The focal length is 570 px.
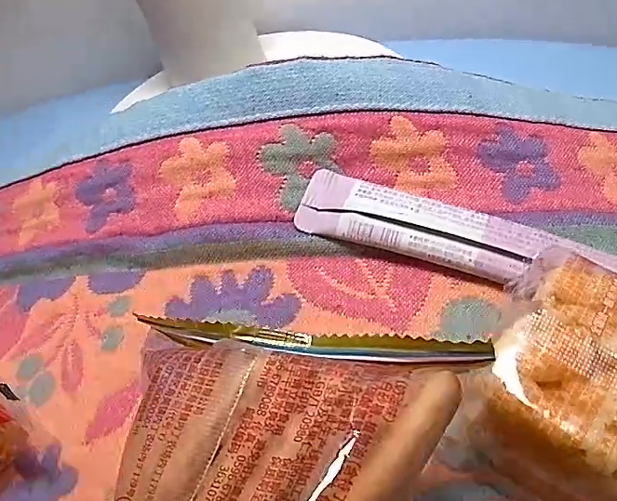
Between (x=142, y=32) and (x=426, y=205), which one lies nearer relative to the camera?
(x=426, y=205)

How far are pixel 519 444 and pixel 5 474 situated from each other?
5.94 inches

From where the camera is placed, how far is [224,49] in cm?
26.5

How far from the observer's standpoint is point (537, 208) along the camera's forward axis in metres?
0.18

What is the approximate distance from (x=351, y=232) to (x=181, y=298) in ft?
0.20

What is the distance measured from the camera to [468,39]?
312 millimetres

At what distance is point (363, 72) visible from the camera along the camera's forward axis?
0.20m

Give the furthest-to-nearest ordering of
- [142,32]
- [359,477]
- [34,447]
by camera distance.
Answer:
[142,32] > [34,447] > [359,477]

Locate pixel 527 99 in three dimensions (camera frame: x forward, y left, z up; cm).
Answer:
(20.7, -8.5, 6.2)

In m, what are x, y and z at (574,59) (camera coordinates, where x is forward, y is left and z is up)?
(0.286, -0.149, 0.115)

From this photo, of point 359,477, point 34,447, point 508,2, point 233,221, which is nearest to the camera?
point 359,477

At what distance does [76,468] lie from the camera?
0.492 ft

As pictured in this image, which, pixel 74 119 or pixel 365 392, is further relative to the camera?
pixel 74 119

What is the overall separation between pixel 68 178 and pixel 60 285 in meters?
0.05

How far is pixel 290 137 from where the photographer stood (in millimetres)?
199

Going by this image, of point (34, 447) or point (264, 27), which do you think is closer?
point (34, 447)

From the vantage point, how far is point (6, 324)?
0.20 meters

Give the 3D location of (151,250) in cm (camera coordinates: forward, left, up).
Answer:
(19.8, 5.5, 0.1)

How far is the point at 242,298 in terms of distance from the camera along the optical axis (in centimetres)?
18.4

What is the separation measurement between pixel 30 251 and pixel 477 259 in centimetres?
16.9

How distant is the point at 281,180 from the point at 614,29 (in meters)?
0.24

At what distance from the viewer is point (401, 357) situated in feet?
0.34

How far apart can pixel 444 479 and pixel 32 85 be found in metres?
0.36
